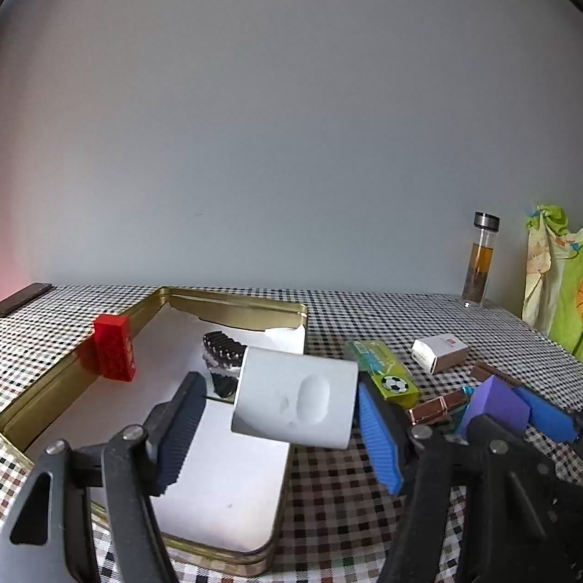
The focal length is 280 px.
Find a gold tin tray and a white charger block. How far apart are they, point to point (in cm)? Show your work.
Gold tin tray: pixel (245, 308), depth ≈ 34.4 cm
White charger block: pixel (291, 398), depth ≈ 10.0 cm
Gap in the image plane ≈ 5.3 cm
Depth gap = 34.4 − 10.0 = 24.4 cm
Distance = √(gap in the image plane² + depth gap²) = √(5.3² + 24.4²) = 25.0 cm
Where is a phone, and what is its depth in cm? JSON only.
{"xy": [35, 290], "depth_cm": 41.2}
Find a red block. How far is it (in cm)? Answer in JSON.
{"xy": [112, 335], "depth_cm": 21.3}
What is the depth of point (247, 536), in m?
0.117
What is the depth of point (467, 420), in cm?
11.5
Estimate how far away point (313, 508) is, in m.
0.145
